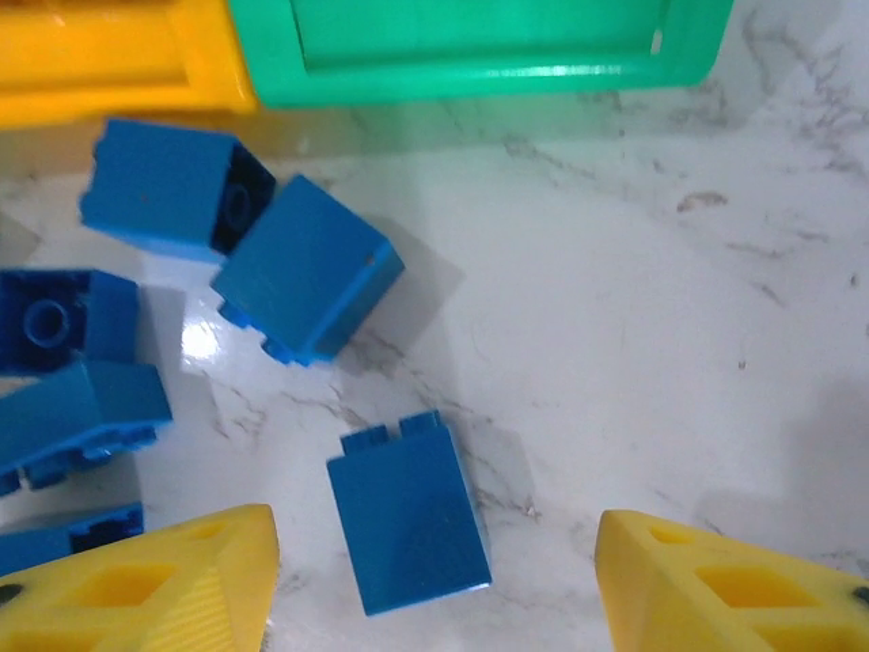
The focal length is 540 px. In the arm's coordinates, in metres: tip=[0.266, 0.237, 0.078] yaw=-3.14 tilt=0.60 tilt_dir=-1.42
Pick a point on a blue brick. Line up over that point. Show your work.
Blue brick: at (408, 510)
Where the gripper would land: (453, 504)
Error right in the picture ≈ -0.011 m
Error up in the picture ≈ -0.001 m
Picture right, in the arm's axes = (cos(yaw), sin(yaw)) = (cos(-3.14), sin(-3.14)) = (-1.000, -0.002)
Picture up, in the arm's axes = (-sin(yaw), cos(yaw)) = (0.002, -1.000)
Move = error right · picture right + error up · picture up = -0.011 · (-1.000, -0.002) + (-0.001) · (0.002, -1.000) = (0.011, 0.001) m
New position = tip + move = (0.266, 0.237) + (0.011, 0.001) = (0.277, 0.238) m
Distance to move = √(0.011² + 0.001²) = 0.011 m
Lined up already (within 0.02 m)? 0.011 < 0.02, so yes
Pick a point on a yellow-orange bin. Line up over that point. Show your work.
Yellow-orange bin: at (109, 61)
Where the gripper would land: (453, 504)
Error right in the picture ≈ -0.091 m
Error up in the picture ≈ 0.114 m
Picture right, in the arm's axes = (cos(yaw), sin(yaw)) = (cos(-3.14), sin(-3.14)) = (-1.000, -0.002)
Picture up, in the arm's axes = (-sin(yaw), cos(yaw)) = (0.002, -1.000)
Move = error right · picture right + error up · picture up = -0.091 · (-1.000, -0.002) + 0.114 · (0.002, -1.000) = (0.091, -0.114) m
New position = tip + move = (0.266, 0.237) + (0.091, -0.114) = (0.357, 0.123) m
Distance to move = √(0.091² + (-0.114)²) = 0.146 m
Lined up already (within 0.02 m)? 0.146 ≥ 0.02, so no
